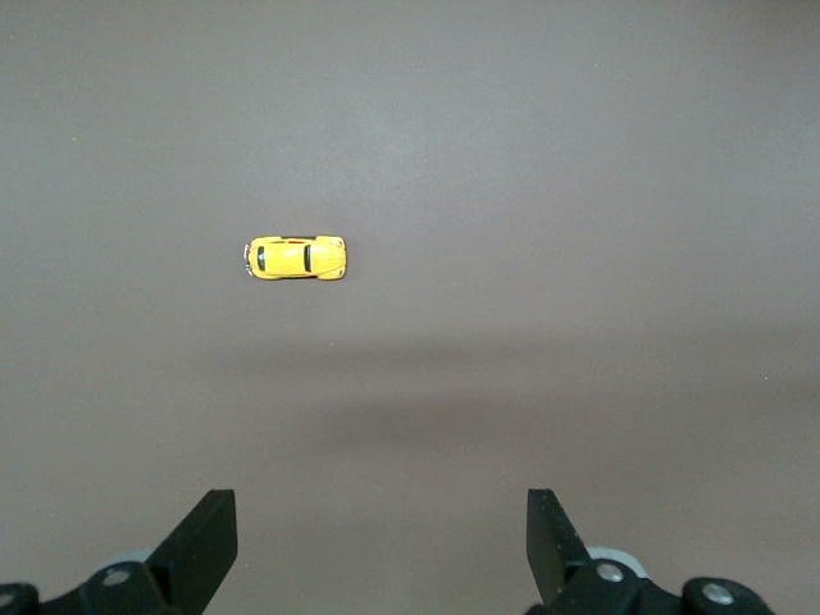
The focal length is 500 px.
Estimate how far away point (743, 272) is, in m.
0.575
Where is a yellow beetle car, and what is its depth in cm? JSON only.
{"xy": [320, 255], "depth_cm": 53.4}
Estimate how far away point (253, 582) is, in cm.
62.5
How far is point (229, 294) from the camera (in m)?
0.565
